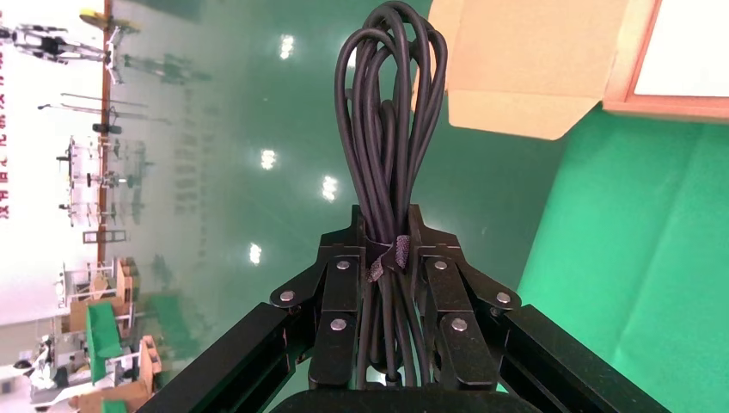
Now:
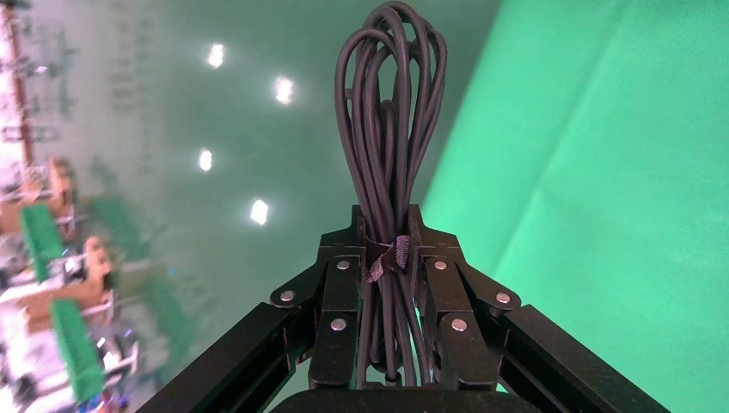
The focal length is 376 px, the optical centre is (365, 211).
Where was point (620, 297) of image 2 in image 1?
out of view
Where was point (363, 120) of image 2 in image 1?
on the gripper
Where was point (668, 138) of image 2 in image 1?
out of view
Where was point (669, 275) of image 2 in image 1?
out of view
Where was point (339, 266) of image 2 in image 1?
on the gripper
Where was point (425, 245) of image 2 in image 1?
on the gripper
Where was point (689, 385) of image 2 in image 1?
out of view
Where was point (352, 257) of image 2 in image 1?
on the gripper
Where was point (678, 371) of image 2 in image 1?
out of view
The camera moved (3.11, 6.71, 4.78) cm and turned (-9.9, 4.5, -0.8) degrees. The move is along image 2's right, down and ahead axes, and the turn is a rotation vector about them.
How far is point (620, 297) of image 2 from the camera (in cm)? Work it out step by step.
In image 1: out of view, so can't triangulate
Depth ≈ 33.0 cm
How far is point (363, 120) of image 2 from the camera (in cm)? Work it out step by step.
In image 1: it moves with the camera, so can't triangulate
Depth ≈ 14.6 cm
